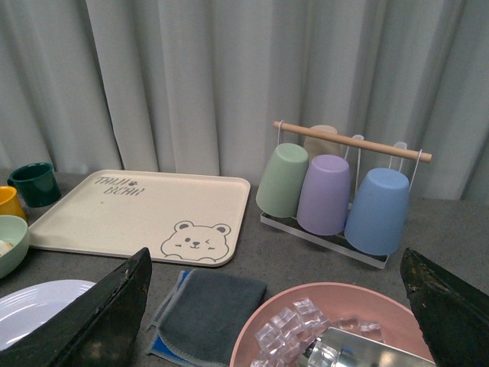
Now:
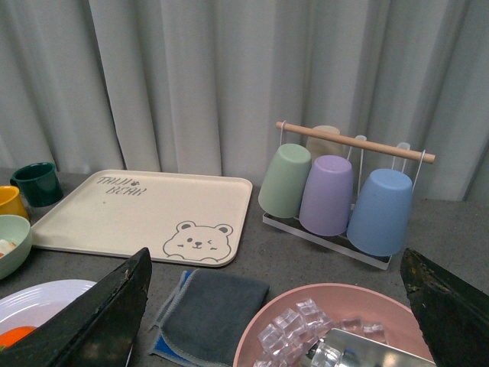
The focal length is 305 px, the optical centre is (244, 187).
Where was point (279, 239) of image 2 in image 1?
[277, 239]
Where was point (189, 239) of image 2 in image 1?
[187, 239]
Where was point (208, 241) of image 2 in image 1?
[206, 241]
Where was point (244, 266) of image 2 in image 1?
[241, 266]
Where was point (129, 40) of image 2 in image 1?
[126, 40]
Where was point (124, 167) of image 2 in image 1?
[122, 167]
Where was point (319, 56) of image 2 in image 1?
[317, 55]
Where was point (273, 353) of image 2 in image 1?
[270, 352]
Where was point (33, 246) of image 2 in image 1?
[30, 246]
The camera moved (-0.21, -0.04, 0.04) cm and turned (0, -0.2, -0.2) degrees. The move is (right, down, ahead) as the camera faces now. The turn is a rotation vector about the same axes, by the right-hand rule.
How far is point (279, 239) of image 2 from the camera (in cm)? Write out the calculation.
Same point in image 1: (277, 239)
Lens distortion: small
With the camera's turn undone = (277, 239) rotated by (0, 0.2, 0.2) degrees = (278, 239)
Shift in x = 278 - 279 = -1 px, too small to triangulate
Depth ≈ 54.2 cm
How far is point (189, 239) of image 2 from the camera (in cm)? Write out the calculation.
Same point in image 1: (187, 239)
Lens distortion: small
With the camera's turn undone = (187, 239) rotated by (0, 0.2, 0.2) degrees = (188, 239)
Shift in x = 188 - 189 = -1 px, too small to triangulate
Depth ≈ 53.7 cm
